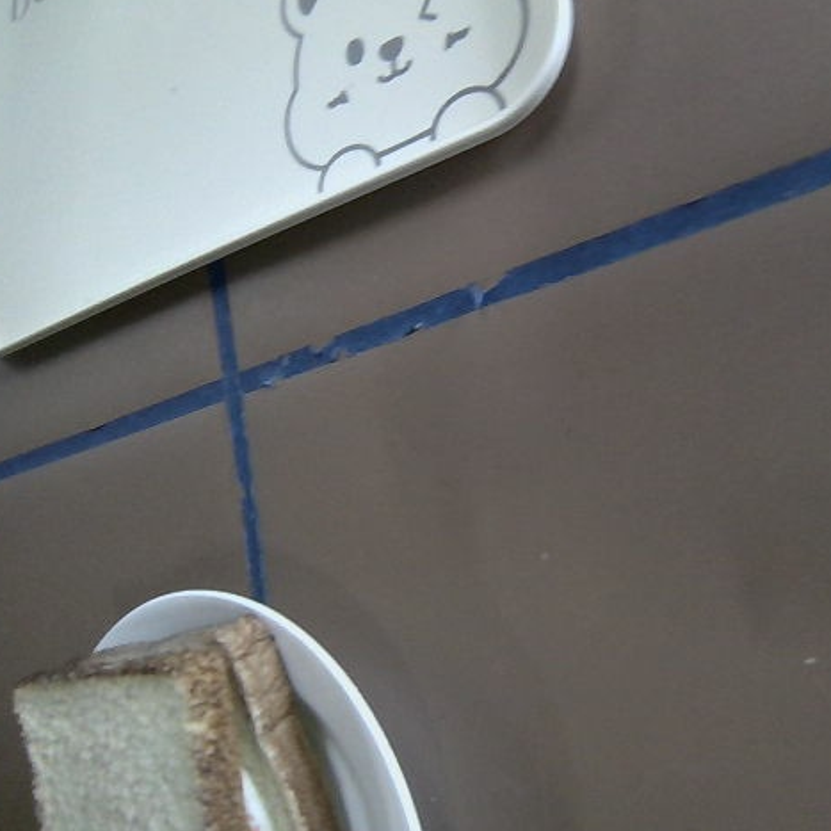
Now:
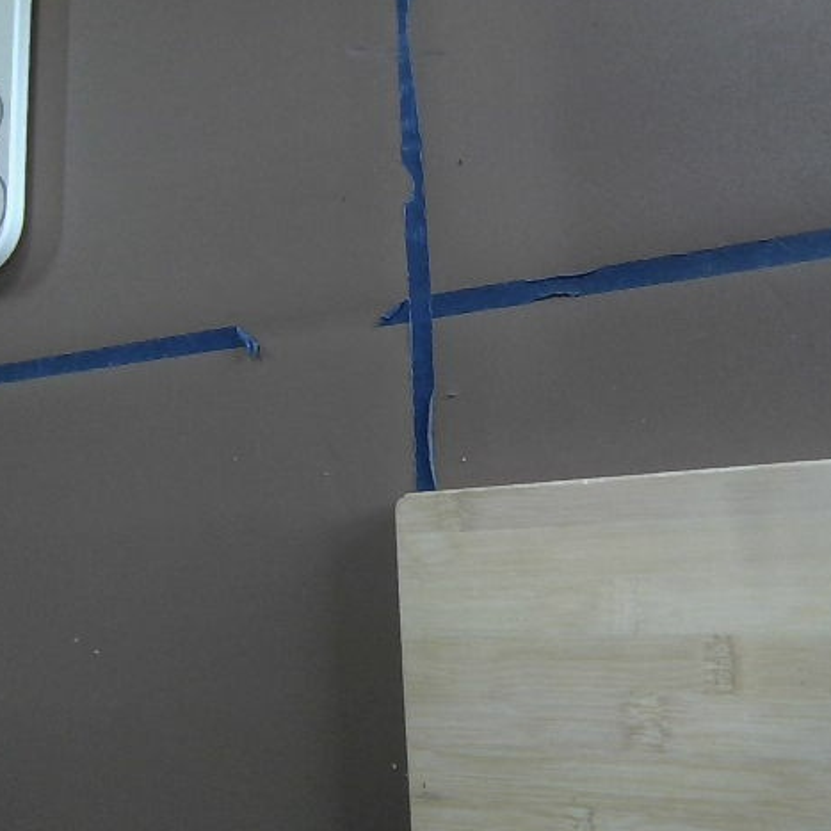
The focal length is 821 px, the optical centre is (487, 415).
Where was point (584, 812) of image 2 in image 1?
out of view
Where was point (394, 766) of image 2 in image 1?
out of view
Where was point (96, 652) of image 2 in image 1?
out of view
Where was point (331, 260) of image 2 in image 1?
out of view
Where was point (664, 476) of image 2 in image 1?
out of view
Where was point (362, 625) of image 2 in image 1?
out of view
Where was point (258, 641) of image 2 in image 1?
out of view
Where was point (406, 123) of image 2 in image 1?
out of view
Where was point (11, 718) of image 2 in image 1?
[700, 799]
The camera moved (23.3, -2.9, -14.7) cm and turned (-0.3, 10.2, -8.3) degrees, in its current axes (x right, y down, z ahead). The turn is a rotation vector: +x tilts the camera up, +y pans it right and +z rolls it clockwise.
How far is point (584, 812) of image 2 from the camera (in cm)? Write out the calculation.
Same point in image 1: out of view, so can't triangulate
Depth by eye: about 27.8 cm
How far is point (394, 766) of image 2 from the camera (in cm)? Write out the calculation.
Same point in image 1: out of view, so can't triangulate
Depth by eye: about 32.3 cm
